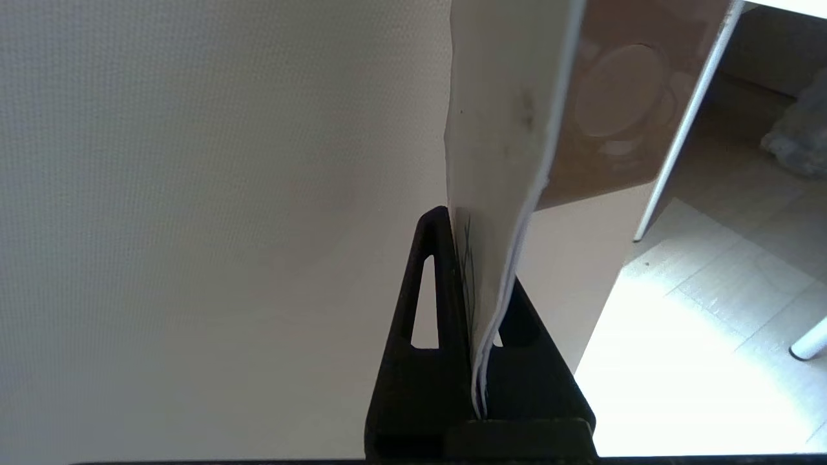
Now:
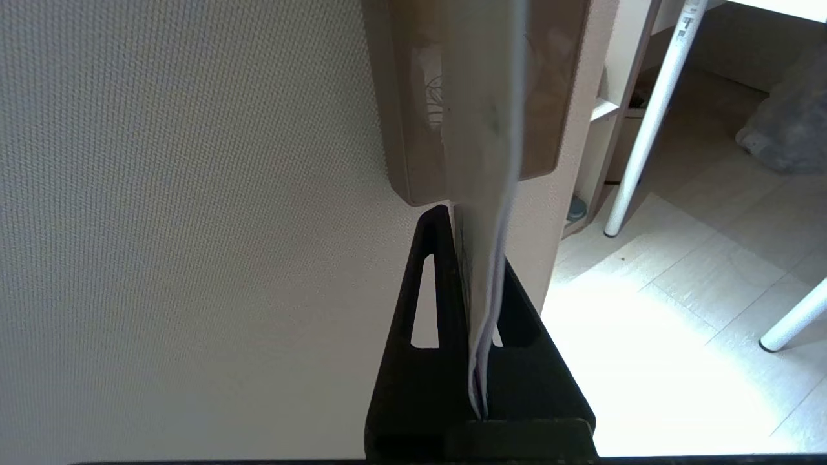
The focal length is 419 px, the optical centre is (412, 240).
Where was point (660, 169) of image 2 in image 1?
[683, 174]
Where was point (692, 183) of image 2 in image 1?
[716, 188]
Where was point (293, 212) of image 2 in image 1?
[400, 224]
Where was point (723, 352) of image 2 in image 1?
[752, 359]
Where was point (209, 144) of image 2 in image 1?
[340, 160]
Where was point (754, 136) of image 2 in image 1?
[780, 141]
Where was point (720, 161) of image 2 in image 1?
[744, 166]
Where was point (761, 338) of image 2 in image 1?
[792, 346]
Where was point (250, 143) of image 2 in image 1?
[376, 159]
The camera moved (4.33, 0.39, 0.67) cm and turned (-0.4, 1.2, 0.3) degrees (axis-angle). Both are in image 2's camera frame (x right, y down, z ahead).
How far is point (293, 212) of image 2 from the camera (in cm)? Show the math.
In image 1: (400, 224)
Lens distortion: small
Without the rotation = (400, 224) rotated by (0.4, -1.2, -0.3) degrees = (391, 221)
Disparity in x = 391 - 293 = 98 px
Pixels from centre = 391 - 412 = -21 px
Depth = (focal length * move right - pixels from centre * move ahead) / disparity = (419 * 4.33 - (-21) * 0.67) / 98 = (1814.27 - (-14.07)) / 98 = 1828.34 / 98 = 18.7 cm
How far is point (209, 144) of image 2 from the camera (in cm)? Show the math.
In image 1: (340, 160)
Lens distortion: small
Without the rotation = (340, 160) rotated by (0.4, -1.2, -0.3) degrees = (330, 157)
Disparity in x = 330 - 209 = 121 px
Pixels from centre = 330 - 412 = -82 px
Depth = (focal length * move right - pixels from centre * move ahead) / disparity = (419 * 4.33 - (-82) * 0.67) / 121 = (1814.27 - (-54.94)) / 121 = 1869.21 / 121 = 15.4 cm
